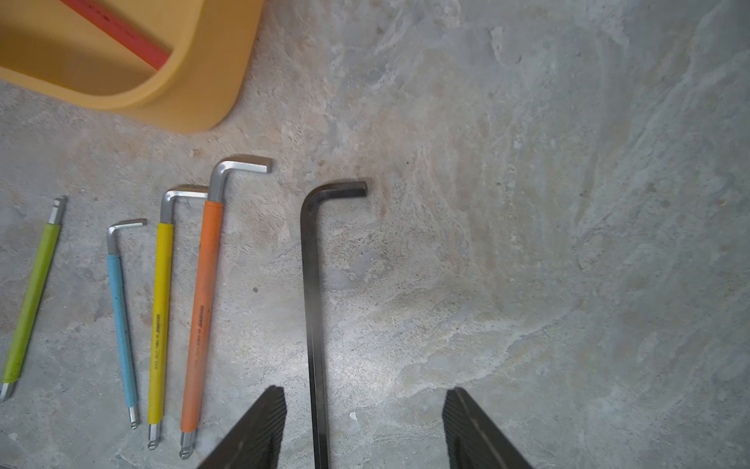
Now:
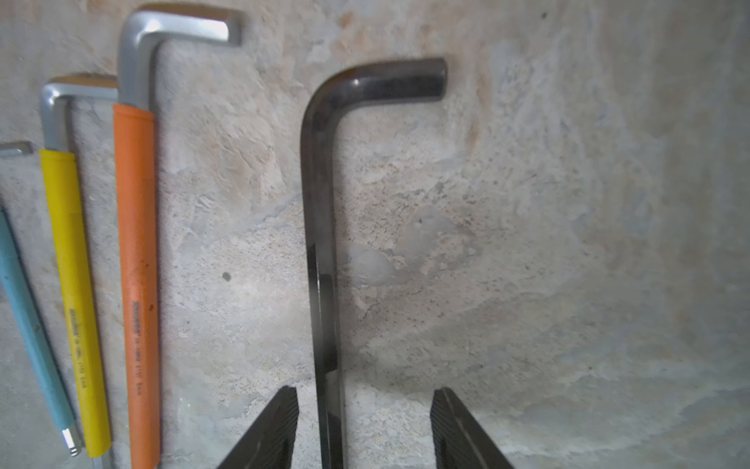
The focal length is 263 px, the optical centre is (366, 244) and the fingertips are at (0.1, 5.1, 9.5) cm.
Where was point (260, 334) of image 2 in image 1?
[273, 324]
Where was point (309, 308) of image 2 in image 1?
[303, 306]
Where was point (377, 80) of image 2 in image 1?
[335, 190]
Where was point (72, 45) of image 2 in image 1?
[181, 171]
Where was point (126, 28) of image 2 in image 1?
[217, 167]
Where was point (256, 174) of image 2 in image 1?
[276, 232]
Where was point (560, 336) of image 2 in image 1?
[439, 311]
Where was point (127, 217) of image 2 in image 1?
[203, 258]
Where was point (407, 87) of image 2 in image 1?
[349, 193]
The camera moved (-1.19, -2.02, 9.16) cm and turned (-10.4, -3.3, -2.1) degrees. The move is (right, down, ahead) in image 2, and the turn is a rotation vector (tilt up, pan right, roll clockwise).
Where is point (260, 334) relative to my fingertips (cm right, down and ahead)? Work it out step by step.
Same point in image 1: (273, 324)
Lens distortion: small
Corrected for the turn = (273, 324) rotated by (10.4, 3.3, 2.1) degrees = (291, 270)
Shift in y = 270 - 334 = -64 px
Pixels from centre = 270 - 244 = 26 px
Depth = (focal length · move down - pixels from centre · move ahead) / shift = (263 · (-2.02) - 26 · 9.16) / (-64) = (-531.26 - 238.16) / (-64) = -769.42 / (-64) = 12.0 cm
Right of the camera ≈ -4.8 cm
Down from the camera ≈ 3.8 cm
From the fingertips = (right, down, depth) - fingertips = (-4.8, 3.8, 12.0) - (0.1, 5.1, 9.5) = (-4.9, -1.3, 2.5) cm
If I closed now, would that point be between the fingertips? no
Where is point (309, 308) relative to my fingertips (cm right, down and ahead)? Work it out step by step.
Same point in image 1: (303, 306)
Lens distortion: small
Corrected for the turn = (303, 306) rotated by (10.4, 3.3, 2.1) degrees = (319, 255)
Shift in y = 255 - 308 = -53 px
Pixels from centre = 255 - 244 = 11 px
Depth = (focal length · move down - pixels from centre · move ahead) / shift = (263 · (-2.02) - 11 · 9.16) / (-53) = (-531.26 - 100.76) / (-53) = -632.02 / (-53) = 11.9 cm
Right of the camera ≈ -2.6 cm
Down from the camera ≈ 2.7 cm
From the fingertips = (right, down, depth) - fingertips = (-2.6, 2.7, 11.9) - (0.1, 5.1, 9.5) = (-2.7, -2.4, 2.4) cm
If I closed now, would that point be between the fingertips? no
